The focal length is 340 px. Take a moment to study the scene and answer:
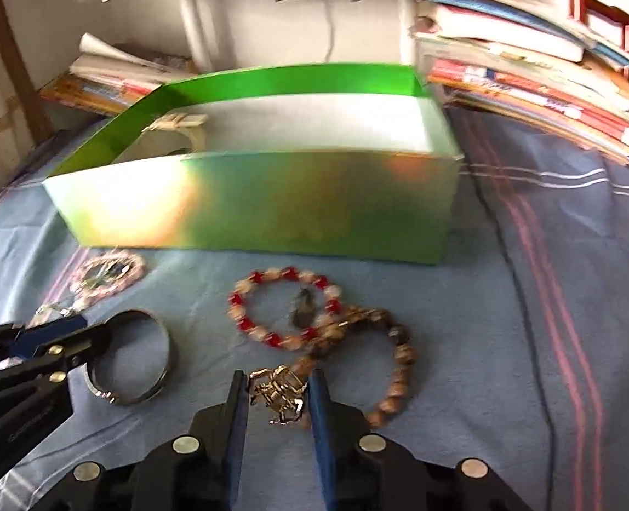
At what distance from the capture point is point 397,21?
45.8 centimetres

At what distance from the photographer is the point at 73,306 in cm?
19.2

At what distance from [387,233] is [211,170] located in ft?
0.327

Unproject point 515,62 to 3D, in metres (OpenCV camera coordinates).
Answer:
(0.221, -0.215, 0.275)

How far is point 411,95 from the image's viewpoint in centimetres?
30.0

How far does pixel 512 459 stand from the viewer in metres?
0.109

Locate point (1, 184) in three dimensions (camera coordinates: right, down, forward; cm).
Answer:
(-52.2, -14.6, 38.1)

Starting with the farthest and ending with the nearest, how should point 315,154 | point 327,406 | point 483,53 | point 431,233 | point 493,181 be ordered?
point 483,53
point 493,181
point 431,233
point 315,154
point 327,406

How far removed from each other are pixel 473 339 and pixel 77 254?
0.294 m

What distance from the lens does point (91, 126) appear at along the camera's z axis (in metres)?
0.493

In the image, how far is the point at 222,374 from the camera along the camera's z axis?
15.3 cm

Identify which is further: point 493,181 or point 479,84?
point 479,84

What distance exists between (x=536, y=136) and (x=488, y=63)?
9.2 cm

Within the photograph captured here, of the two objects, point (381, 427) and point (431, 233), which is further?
point (431, 233)

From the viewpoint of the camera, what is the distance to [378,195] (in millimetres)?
165

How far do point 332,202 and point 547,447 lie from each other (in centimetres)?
16.3

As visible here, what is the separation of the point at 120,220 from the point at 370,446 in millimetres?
211

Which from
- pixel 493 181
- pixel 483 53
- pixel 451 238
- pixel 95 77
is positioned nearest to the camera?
pixel 451 238

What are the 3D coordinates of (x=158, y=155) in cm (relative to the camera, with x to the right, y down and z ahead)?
(-14.3, -9.8, 28.3)

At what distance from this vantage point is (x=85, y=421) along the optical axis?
132 mm

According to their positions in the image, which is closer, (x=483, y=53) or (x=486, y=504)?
(x=486, y=504)

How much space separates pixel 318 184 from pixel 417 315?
8.4 centimetres

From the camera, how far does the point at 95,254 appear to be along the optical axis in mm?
229
